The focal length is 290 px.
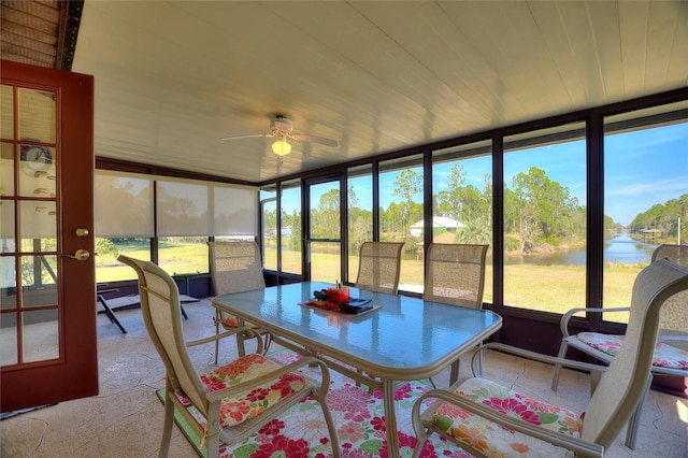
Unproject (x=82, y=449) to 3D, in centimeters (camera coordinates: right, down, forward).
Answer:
(-143, 121, 161)

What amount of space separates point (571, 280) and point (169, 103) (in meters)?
3.86

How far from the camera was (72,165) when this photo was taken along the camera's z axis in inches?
75.7

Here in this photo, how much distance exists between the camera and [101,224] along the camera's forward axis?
14.3ft

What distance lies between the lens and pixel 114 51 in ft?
5.59

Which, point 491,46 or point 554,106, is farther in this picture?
point 554,106

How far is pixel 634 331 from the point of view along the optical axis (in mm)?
874

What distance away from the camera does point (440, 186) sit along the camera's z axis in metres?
3.52

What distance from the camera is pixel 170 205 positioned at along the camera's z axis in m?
5.00

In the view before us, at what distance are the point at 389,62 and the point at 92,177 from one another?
2.11 metres

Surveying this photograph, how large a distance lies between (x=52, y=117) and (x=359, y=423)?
276 centimetres

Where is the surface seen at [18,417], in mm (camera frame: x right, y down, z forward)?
(-2047, 1188, 1852)

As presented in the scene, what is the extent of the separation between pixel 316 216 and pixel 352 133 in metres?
2.12

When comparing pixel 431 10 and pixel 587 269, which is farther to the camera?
pixel 587 269

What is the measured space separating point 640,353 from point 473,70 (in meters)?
1.76

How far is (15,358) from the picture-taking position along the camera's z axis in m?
1.81

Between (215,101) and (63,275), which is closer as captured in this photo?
(63,275)

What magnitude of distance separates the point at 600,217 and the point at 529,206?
55cm

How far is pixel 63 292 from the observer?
1881mm

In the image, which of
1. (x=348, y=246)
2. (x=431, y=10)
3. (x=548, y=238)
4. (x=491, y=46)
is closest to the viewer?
(x=431, y=10)

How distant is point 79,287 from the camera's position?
1.91 m

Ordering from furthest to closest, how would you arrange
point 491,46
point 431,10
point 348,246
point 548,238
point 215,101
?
point 348,246 → point 548,238 → point 215,101 → point 491,46 → point 431,10

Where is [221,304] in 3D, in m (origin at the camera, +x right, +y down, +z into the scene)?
(-0.82, 0.51, 1.98)
